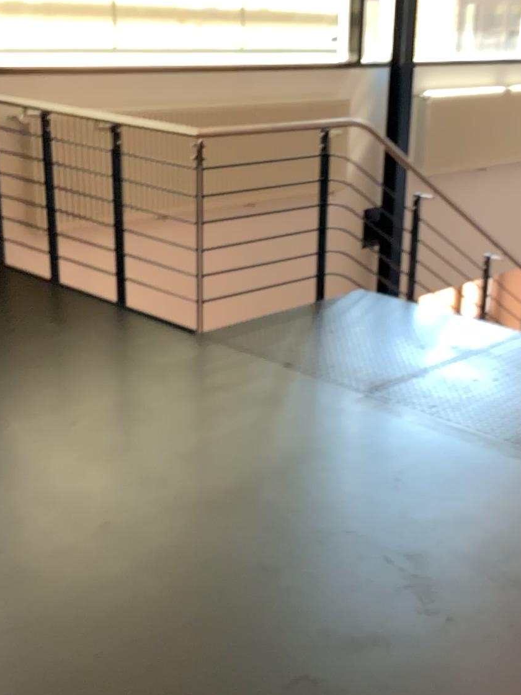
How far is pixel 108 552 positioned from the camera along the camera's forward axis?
2.98 m

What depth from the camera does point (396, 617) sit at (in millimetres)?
2653

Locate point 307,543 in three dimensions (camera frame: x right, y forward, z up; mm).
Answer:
(146, 3036, -598)

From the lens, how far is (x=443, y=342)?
484 cm

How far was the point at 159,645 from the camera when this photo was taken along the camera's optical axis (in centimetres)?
253

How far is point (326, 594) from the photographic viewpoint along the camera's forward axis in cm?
276

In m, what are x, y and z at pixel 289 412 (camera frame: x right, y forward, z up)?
(0.12, 4.02, -0.26)

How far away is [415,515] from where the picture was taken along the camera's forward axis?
3214mm

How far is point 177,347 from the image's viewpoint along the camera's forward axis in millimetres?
4778

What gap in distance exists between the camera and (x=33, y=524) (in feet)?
10.3

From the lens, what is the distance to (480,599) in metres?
2.74
